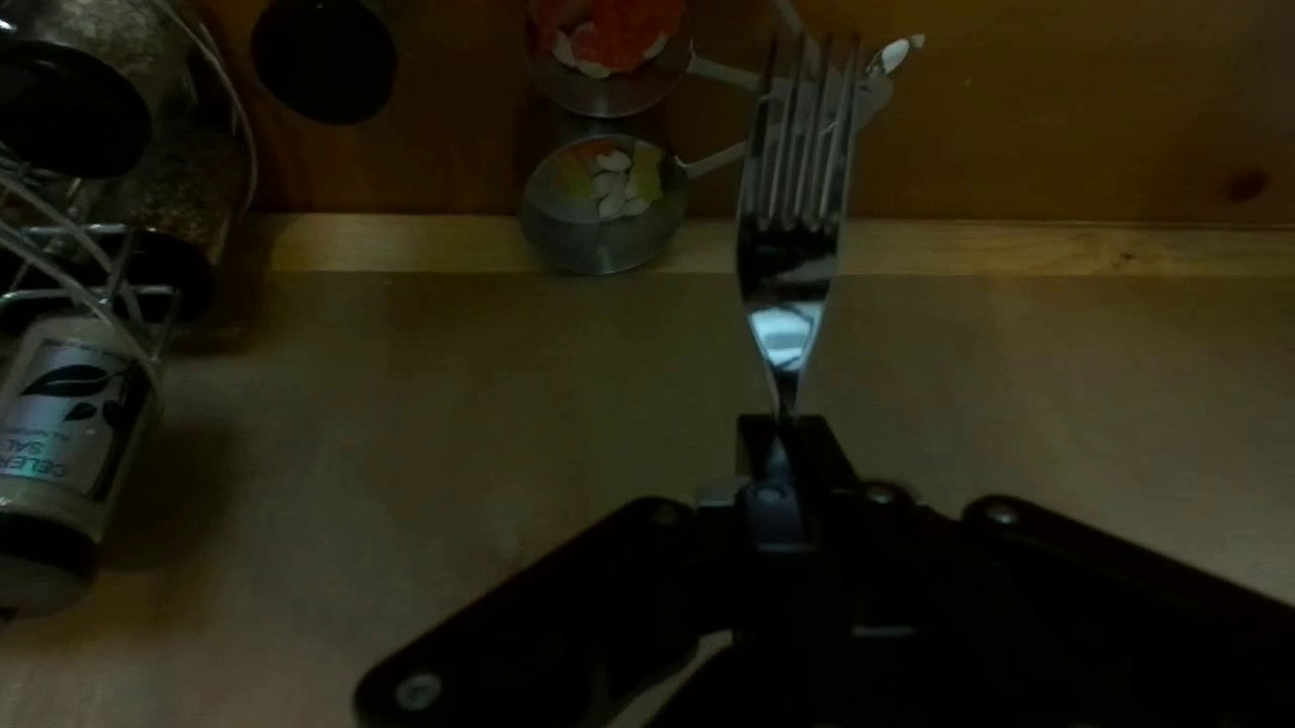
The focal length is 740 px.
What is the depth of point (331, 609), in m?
0.290
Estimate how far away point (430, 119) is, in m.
0.382
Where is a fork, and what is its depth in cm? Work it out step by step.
Location: (793, 200)
Edge pixels: (738, 218), (838, 232)
Span in the image = sqrt((838 - 738)^2 + (232 - 218)^2) = 101 px
Real span ≈ 2.1 cm
Depth = focal length * real span / span in the image = 740 * 2.1 / 101 = 15.4 cm
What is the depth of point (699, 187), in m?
0.419
